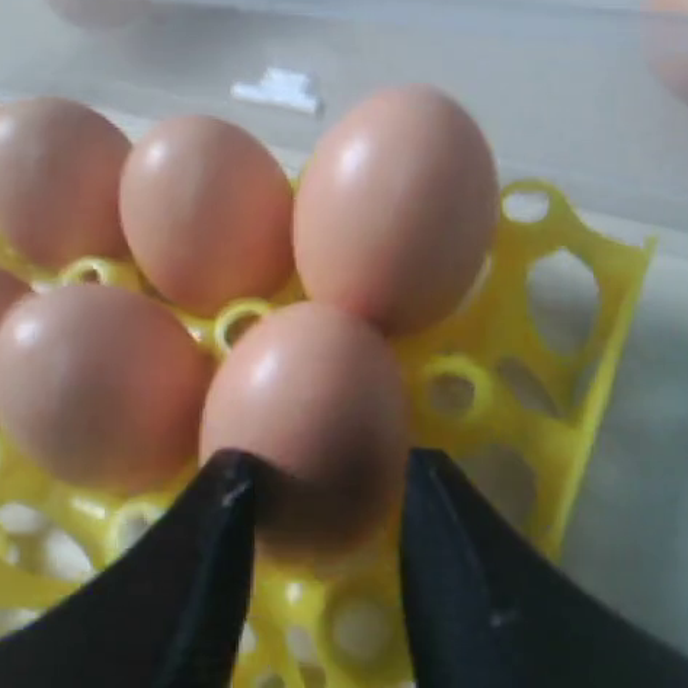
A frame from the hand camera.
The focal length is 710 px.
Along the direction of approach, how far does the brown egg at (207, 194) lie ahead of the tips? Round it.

5 cm

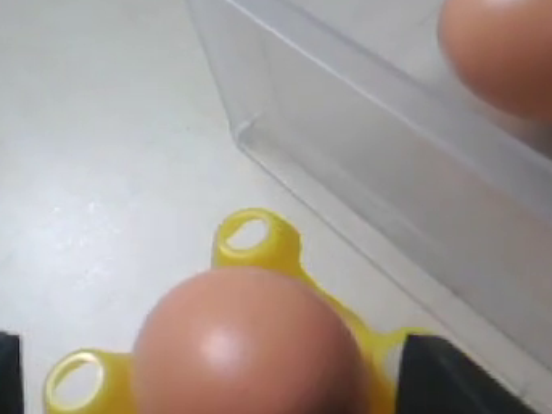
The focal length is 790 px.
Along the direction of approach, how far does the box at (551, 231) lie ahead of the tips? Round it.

2 cm

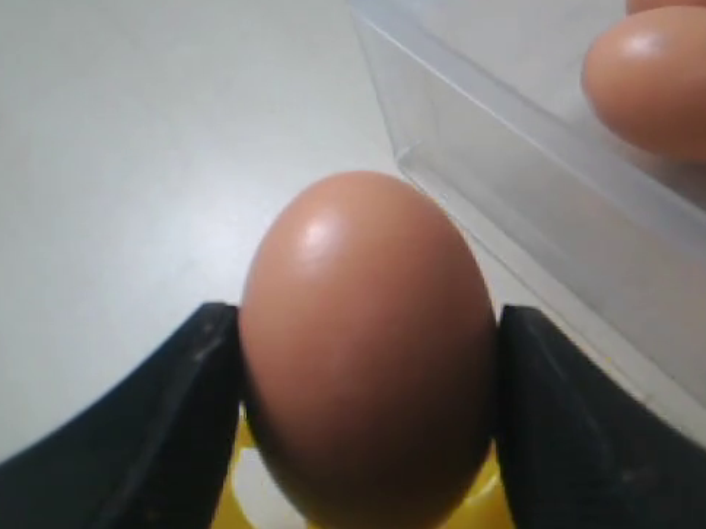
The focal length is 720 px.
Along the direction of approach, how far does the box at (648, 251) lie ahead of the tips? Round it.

3 cm

